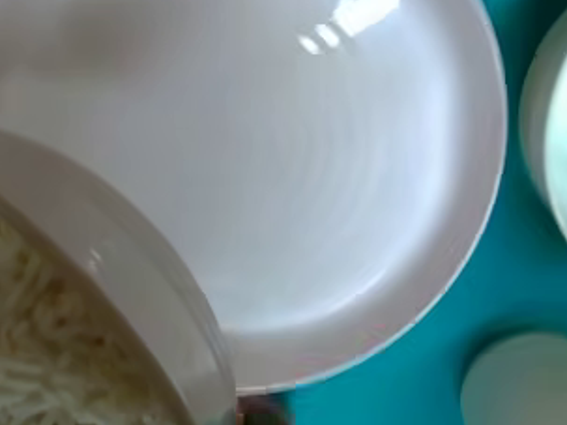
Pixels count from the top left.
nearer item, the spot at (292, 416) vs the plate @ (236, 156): The plate @ (236, 156).
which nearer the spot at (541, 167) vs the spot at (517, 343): The spot at (541, 167).
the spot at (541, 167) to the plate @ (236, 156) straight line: 10.3 cm.
